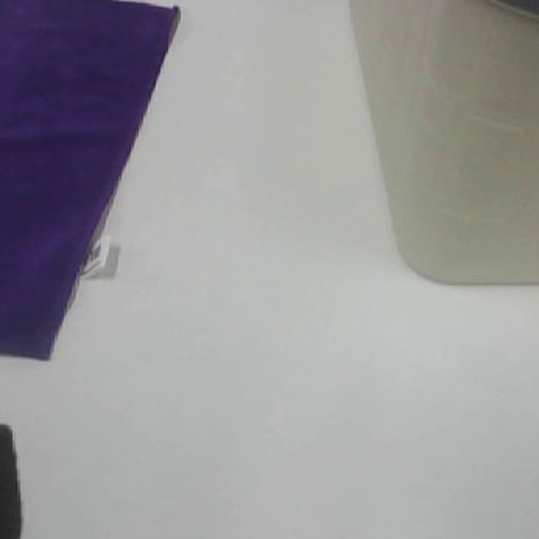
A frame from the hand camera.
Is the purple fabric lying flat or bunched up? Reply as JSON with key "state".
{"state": "flat"}
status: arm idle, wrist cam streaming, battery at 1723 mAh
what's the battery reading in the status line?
1723 mAh
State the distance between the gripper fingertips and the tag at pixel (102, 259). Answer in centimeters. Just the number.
34.2
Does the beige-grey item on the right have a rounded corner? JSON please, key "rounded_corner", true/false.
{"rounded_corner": true}
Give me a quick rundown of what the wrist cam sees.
A mostly bare white surface with a purple cloth at the upper left, a small white label sticking out from its edge. At the upper right there's a beige-grey, smooth item with a rounded corner, cut off by the frame. A dark bit pokes in at the lower left edge, probably part of the gripper.
